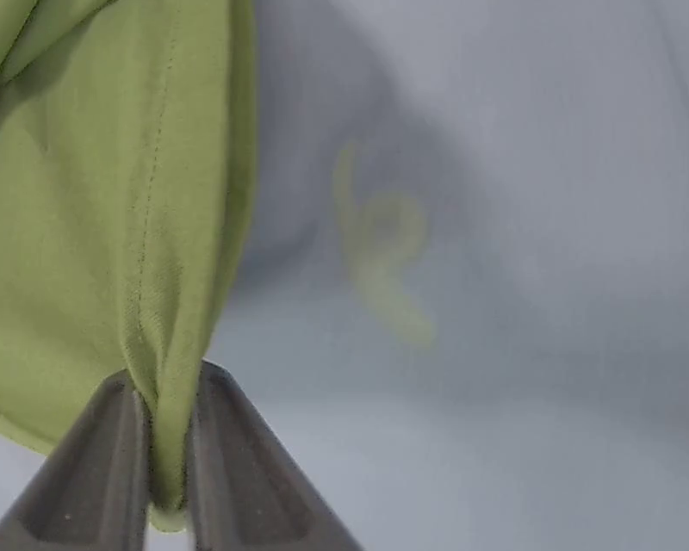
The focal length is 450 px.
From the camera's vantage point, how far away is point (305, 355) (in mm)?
127

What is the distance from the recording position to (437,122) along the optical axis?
4.17 inches

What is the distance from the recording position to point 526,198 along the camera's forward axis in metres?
0.099

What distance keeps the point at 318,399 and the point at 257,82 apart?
3.63 inches

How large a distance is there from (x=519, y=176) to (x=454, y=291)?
28mm

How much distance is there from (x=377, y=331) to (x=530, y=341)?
0.035 metres

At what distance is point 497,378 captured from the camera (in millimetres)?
105

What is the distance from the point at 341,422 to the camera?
0.123 metres

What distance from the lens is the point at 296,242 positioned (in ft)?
0.413

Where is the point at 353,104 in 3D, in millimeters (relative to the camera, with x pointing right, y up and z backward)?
(4, 43, -115)

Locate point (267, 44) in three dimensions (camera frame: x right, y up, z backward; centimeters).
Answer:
(-2.0, 6.9, -12.3)

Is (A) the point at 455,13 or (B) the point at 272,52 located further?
(B) the point at 272,52

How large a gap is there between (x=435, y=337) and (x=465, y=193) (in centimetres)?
3.3

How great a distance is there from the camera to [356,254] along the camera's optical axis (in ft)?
0.388

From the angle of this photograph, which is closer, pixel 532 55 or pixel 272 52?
pixel 532 55

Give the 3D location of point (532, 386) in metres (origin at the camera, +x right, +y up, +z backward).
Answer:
(0.041, -0.024, -0.102)

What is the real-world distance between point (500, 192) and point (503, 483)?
0.063 metres

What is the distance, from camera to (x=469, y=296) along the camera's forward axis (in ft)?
0.351

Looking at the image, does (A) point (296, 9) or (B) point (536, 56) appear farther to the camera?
(A) point (296, 9)

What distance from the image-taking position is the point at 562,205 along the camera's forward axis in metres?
0.096

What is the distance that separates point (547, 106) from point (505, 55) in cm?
1.5
